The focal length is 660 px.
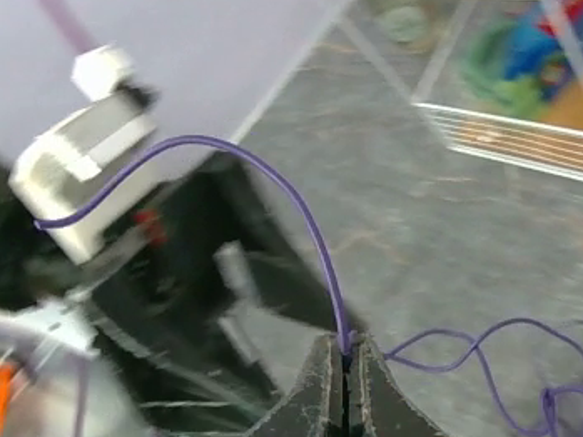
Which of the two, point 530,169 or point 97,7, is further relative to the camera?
point 97,7

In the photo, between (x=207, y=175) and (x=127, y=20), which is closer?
(x=207, y=175)

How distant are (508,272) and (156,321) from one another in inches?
13.90

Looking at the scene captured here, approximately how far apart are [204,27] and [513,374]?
59.3cm

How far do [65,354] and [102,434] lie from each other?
0.536ft

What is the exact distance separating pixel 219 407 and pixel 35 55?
0.614 meters

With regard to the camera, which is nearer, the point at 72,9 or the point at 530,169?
the point at 530,169

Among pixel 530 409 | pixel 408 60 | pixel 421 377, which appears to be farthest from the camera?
pixel 408 60

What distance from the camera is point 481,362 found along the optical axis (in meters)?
0.534

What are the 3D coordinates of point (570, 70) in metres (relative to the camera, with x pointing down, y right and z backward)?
(-0.132, 0.249, -0.571)

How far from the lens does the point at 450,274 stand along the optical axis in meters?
0.591

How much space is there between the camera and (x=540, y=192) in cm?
56.9

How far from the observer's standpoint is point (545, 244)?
544 mm

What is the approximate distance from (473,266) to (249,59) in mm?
483

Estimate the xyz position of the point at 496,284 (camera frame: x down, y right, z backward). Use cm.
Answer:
(5.8, 18.0, -55.7)

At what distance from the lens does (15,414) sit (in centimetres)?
93.7

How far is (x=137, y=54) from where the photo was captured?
850 mm

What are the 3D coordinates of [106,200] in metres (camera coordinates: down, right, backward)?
(-0.007, -0.085, -0.314)

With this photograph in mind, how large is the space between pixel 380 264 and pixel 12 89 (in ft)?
1.580

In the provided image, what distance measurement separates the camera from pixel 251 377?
327 millimetres

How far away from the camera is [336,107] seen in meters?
0.793

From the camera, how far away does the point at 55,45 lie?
80.1cm

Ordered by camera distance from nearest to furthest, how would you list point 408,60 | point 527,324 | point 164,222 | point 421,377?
point 164,222, point 527,324, point 421,377, point 408,60
